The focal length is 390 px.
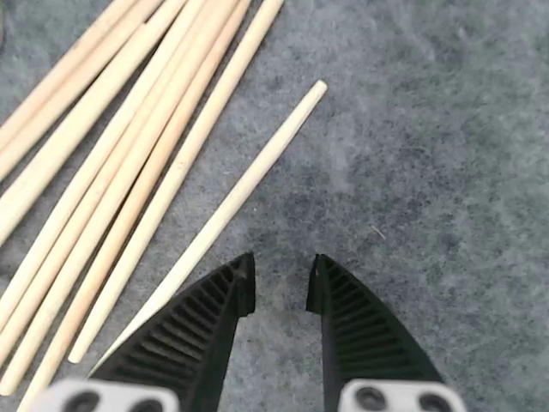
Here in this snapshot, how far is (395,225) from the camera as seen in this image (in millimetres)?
126

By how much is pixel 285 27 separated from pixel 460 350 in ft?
0.39

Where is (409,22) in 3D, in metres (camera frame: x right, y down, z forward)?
(0.044, -0.057, 0.124)

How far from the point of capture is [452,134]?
0.12 m

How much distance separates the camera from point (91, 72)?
5.07 inches

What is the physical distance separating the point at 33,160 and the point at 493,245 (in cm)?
15.2

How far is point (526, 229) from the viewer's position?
0.12 metres

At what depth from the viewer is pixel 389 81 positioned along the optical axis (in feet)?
0.41

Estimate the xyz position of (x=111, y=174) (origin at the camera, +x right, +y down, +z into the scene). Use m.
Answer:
(-0.053, -0.009, 0.129)

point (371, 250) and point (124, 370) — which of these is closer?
point (124, 370)

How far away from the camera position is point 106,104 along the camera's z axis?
5.11 inches

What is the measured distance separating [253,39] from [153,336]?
3.66 inches

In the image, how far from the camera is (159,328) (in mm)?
95

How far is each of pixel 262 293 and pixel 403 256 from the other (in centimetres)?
4.8

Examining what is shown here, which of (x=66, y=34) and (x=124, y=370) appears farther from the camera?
(x=66, y=34)

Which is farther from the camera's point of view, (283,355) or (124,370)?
(283,355)

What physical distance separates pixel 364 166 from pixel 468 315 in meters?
0.06

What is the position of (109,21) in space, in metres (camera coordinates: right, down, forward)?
(-0.053, -0.059, 0.129)

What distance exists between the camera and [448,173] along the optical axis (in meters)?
0.12

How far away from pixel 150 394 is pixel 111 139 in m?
0.09

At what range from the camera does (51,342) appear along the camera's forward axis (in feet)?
0.44
